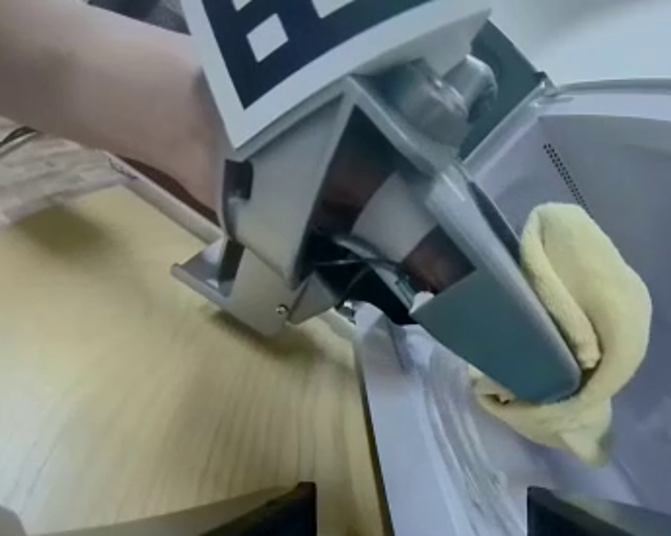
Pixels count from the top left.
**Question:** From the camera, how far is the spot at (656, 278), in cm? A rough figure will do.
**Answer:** 17 cm

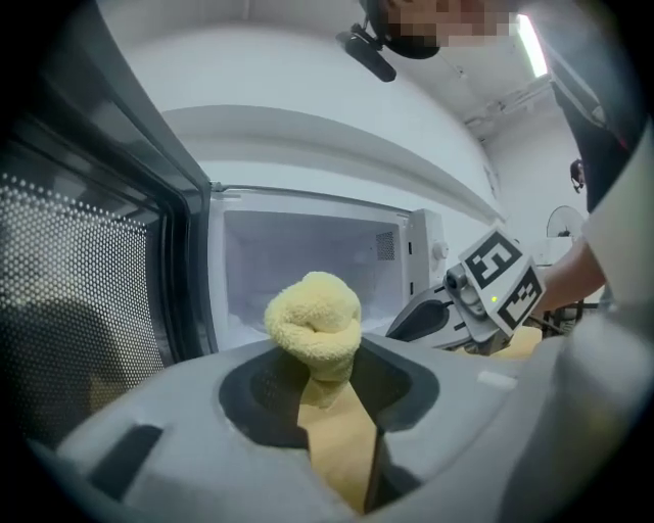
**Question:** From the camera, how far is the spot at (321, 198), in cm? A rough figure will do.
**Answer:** 20 cm

